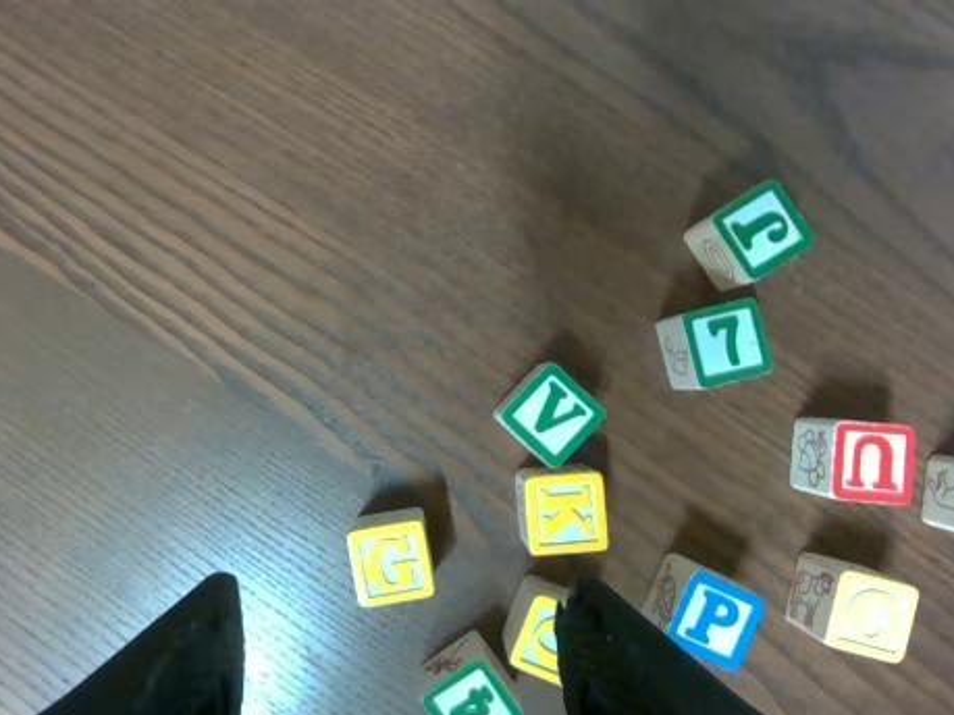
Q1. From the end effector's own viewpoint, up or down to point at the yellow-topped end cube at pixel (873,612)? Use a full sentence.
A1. In the gripper's camera frame, the direction toward the yellow-topped end cube at pixel (873,612) is down.

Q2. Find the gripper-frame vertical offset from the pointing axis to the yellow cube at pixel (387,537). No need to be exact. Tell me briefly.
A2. It's 10 cm down.

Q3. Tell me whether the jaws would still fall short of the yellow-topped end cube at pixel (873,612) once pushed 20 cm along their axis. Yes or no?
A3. No.

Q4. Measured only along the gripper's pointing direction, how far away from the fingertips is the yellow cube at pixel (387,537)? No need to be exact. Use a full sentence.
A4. The gripper's remaining advance to be level with the yellow cube at pixel (387,537) is 14 cm.

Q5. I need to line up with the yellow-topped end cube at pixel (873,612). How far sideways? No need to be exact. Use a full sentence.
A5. The side-to-side move that centers the gripper on the yellow-topped end cube at pixel (873,612) is 18 cm right.

